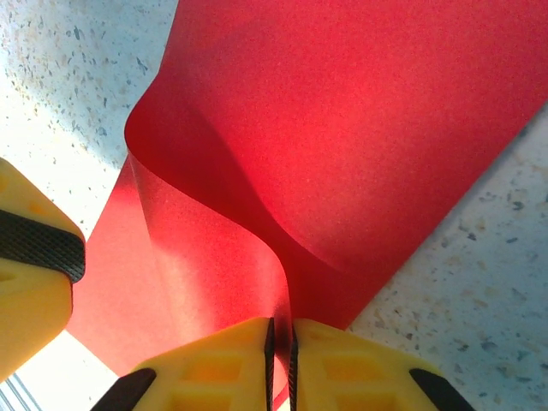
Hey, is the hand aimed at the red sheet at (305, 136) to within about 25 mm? Nope
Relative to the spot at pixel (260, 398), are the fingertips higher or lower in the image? Higher
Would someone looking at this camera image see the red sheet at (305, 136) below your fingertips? Nope
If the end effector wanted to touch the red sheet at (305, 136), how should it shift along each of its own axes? 6 mm to the right, 51 mm up, 15 mm forward
